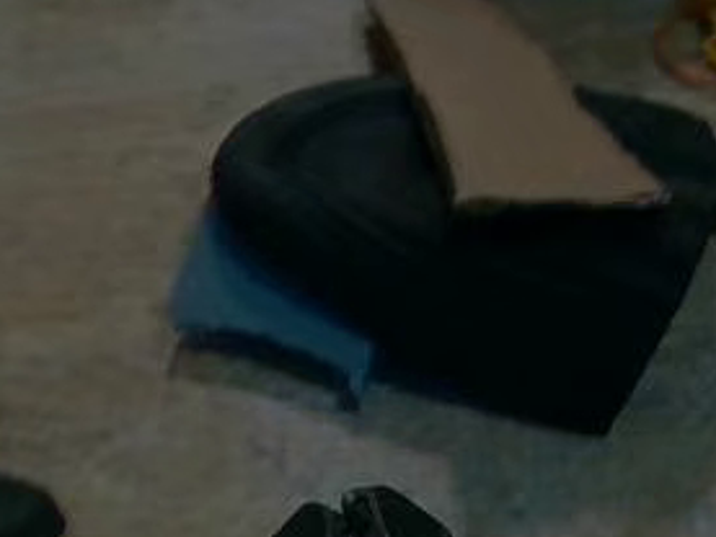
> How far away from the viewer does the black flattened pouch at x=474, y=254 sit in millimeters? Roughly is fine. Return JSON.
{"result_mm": 214}
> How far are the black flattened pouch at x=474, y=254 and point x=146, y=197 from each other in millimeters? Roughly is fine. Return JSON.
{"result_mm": 102}
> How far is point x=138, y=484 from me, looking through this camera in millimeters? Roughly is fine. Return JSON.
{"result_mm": 214}
